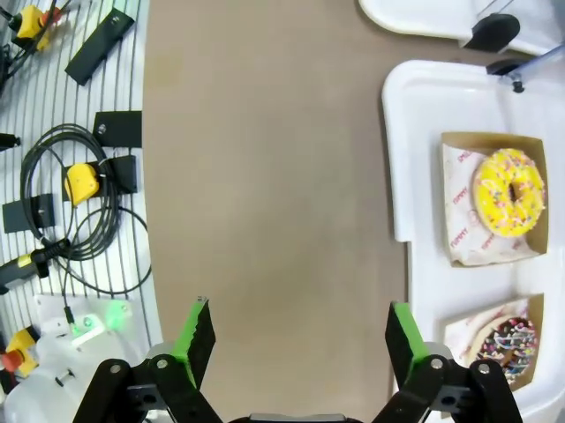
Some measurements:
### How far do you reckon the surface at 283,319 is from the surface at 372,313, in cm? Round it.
9

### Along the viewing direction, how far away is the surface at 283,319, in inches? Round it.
13

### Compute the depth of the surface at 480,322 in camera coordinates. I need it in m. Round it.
0.31

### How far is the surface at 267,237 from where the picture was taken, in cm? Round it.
32

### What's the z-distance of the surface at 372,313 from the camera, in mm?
319

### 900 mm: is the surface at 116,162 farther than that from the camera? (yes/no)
No

